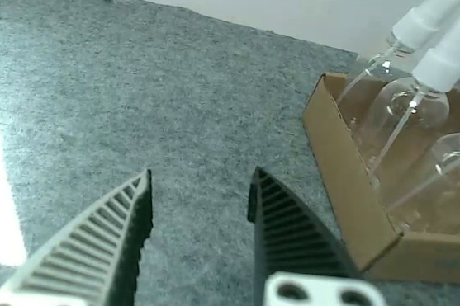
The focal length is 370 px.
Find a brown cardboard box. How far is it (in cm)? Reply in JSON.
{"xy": [409, 256], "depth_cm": 21.5}
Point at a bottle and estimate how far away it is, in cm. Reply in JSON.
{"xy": [414, 29], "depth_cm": 23.7}
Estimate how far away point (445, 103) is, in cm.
22.7
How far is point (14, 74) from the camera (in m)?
0.34
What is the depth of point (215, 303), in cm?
21.5
